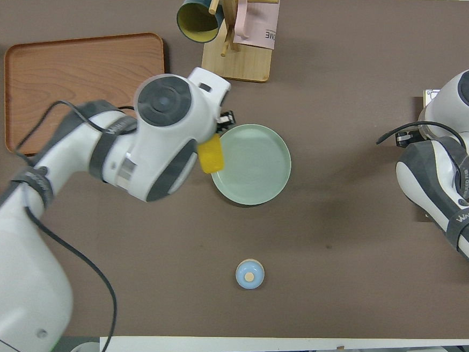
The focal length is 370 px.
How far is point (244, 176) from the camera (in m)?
0.846
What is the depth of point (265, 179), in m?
0.847
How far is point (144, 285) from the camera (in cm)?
82.7
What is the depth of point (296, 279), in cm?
83.5
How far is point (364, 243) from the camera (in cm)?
84.1
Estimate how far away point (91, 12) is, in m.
0.881
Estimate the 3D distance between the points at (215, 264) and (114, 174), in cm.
41.8
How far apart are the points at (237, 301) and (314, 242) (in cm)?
21.6
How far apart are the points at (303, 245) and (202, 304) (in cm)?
26.4
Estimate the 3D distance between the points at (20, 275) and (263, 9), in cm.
55.8
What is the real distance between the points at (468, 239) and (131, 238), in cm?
68.0
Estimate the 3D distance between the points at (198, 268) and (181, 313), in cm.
10.1
